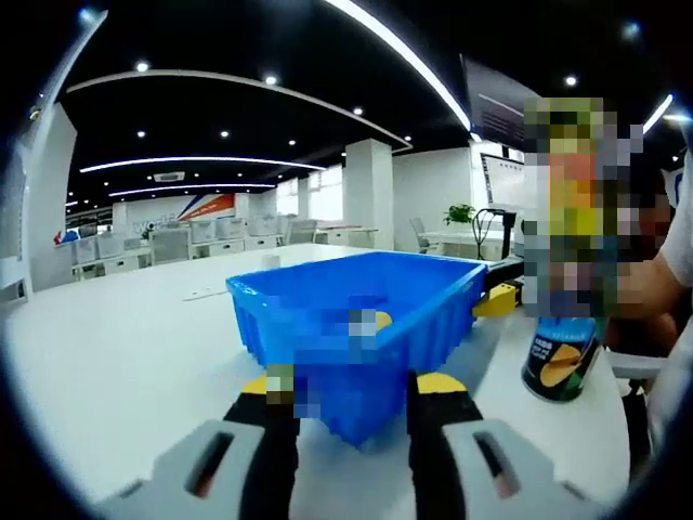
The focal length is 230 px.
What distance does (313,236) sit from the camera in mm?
2843

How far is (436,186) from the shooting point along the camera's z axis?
4453 millimetres

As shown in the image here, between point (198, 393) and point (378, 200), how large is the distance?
434.1 cm

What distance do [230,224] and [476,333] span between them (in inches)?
94.63

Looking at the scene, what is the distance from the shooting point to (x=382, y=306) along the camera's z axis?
0.991 feet

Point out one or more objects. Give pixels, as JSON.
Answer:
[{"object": "person", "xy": [677, 271]}]

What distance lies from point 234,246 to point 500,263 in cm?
235.7

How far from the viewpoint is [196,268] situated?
1.981 feet

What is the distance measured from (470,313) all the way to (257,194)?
7131 mm

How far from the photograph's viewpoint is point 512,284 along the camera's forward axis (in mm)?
201

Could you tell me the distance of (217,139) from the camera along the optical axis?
338.6cm

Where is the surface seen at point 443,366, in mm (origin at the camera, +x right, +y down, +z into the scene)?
(76, 88, 170)

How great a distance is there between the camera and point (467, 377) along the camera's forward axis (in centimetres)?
15.0

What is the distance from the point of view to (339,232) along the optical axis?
3.203 meters

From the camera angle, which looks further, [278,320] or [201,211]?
[201,211]

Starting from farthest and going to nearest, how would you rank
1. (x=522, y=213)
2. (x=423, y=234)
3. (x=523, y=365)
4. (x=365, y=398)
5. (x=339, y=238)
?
1. (x=339, y=238)
2. (x=423, y=234)
3. (x=522, y=213)
4. (x=523, y=365)
5. (x=365, y=398)

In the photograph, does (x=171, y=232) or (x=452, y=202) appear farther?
(x=452, y=202)

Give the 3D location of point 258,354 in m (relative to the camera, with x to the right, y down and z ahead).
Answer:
(-0.074, 0.070, 0.155)
